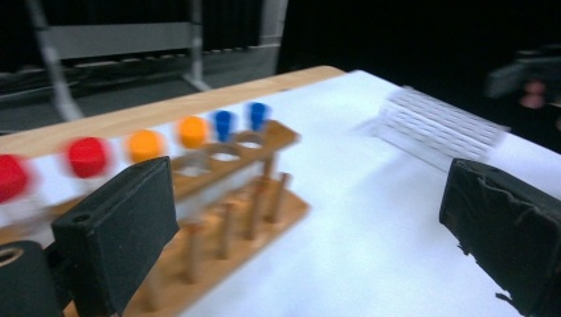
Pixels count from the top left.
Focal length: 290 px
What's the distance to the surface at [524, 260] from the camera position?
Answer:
6.3 cm
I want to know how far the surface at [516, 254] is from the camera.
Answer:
6.4 cm
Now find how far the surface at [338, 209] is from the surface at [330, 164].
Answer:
8.3 cm
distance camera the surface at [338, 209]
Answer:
31.9 cm
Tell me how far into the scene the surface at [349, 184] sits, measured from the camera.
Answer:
35.9 cm
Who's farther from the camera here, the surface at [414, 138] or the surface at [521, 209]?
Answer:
the surface at [414, 138]
